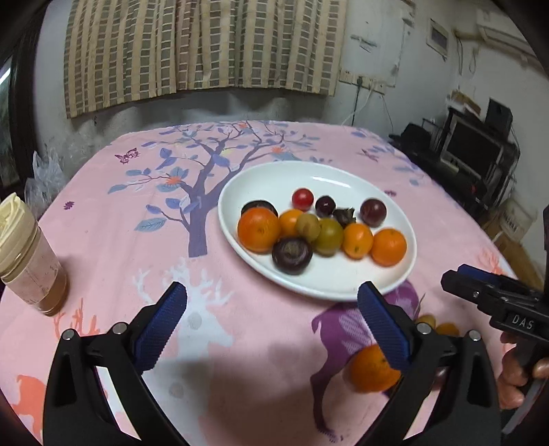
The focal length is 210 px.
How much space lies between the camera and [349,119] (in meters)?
1.067

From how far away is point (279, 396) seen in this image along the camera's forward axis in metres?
0.124

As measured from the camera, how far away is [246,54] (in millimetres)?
698

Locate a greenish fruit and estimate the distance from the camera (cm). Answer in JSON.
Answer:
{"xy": [330, 236], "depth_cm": 21.1}

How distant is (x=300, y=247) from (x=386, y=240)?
0.102m

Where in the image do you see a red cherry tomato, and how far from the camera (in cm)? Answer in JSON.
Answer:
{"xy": [303, 198], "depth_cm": 27.5}

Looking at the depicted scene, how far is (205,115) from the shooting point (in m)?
0.931

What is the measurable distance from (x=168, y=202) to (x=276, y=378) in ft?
0.873

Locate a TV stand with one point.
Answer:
(473,154)

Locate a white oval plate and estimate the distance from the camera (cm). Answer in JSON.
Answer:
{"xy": [342, 178], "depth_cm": 33.8}

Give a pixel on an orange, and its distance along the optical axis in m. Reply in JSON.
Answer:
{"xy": [373, 372], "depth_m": 0.116}

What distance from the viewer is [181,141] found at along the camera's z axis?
45.2 centimetres

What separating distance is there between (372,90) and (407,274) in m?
1.255

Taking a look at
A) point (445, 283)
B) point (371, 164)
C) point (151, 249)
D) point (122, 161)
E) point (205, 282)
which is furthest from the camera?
point (371, 164)

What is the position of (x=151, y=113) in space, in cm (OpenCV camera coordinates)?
(-61.3, -57.4, 84.0)

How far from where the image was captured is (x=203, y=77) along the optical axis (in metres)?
0.735

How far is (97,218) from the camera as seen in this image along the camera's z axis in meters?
0.238

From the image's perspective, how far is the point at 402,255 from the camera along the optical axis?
0.207 meters

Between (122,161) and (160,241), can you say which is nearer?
(160,241)

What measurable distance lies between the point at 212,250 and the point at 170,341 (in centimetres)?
10.9

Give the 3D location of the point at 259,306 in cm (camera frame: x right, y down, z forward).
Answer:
(-1.1, 7.3, 18.2)

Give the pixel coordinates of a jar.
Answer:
(29, 254)

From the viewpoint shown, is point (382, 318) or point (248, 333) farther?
point (248, 333)
